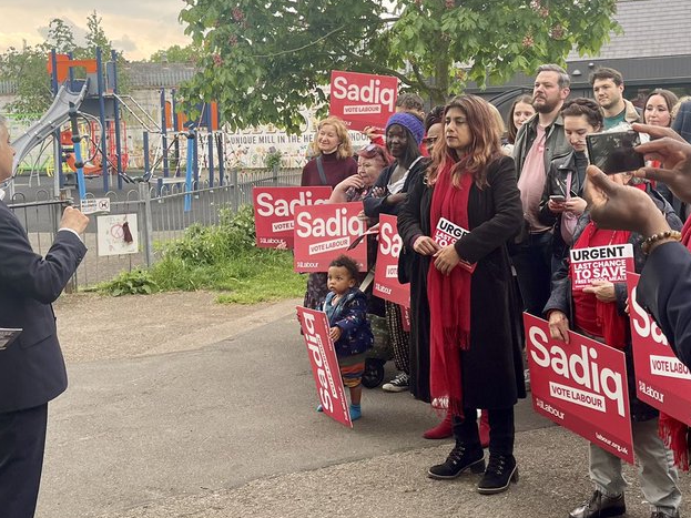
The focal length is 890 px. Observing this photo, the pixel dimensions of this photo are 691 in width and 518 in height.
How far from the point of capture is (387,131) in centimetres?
725

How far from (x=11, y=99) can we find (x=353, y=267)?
4405 cm

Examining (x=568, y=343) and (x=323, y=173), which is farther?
(x=323, y=173)

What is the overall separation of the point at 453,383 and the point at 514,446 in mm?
838

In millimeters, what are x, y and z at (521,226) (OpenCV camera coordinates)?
(950, -181, 4898)

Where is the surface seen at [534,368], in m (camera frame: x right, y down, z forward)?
(1.02, 0.59, 4.99)

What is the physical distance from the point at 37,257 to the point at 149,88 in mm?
40887

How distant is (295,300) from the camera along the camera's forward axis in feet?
35.2

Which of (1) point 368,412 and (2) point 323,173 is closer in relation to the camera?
(1) point 368,412

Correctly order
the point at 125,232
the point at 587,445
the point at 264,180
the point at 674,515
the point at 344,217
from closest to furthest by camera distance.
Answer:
the point at 674,515
the point at 587,445
the point at 344,217
the point at 125,232
the point at 264,180

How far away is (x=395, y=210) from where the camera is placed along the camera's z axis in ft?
23.3

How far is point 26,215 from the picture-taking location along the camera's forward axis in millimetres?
9901

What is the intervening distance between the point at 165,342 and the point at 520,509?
15.7 ft

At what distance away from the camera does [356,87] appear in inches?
371

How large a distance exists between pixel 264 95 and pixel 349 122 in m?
3.43

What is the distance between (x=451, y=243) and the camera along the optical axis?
4.98 metres

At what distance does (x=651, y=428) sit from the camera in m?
4.44

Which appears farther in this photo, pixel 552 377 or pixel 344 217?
pixel 344 217

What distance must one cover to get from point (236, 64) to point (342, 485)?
7841mm

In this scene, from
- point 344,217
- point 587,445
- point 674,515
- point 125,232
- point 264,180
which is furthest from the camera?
point 264,180

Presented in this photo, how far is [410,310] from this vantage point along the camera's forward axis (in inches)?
217

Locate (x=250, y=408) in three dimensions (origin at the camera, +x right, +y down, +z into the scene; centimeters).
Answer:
(-71, 110, 668)

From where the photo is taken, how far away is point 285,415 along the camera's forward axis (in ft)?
21.4
